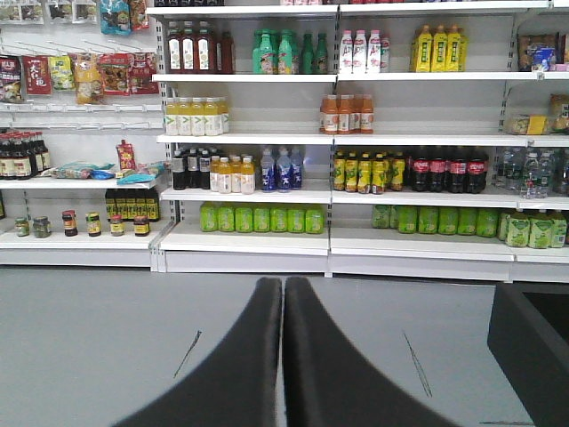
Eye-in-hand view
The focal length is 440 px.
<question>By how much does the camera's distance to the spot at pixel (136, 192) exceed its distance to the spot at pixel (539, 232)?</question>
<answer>around 0.38 m</answer>
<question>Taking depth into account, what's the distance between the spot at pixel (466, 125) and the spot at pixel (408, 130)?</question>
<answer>around 0.30 m</answer>
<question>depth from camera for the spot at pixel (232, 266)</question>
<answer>around 2.29 m</answer>
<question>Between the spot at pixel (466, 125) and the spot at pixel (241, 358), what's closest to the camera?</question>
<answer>the spot at pixel (241, 358)</answer>
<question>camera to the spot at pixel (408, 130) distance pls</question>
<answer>around 2.38 m</answer>
